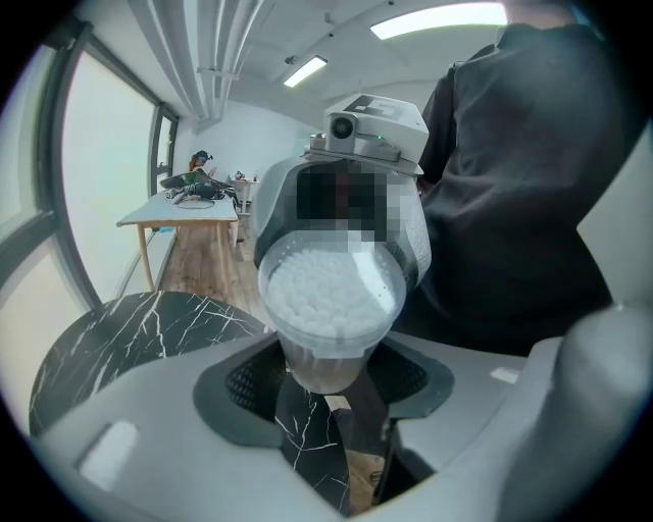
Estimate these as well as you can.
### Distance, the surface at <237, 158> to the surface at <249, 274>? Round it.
My estimate is 294 cm.

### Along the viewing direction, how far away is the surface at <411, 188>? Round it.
Roughly 10 cm from the viewpoint.

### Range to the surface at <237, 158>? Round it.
Depth: 284 cm.

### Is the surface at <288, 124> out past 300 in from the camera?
No

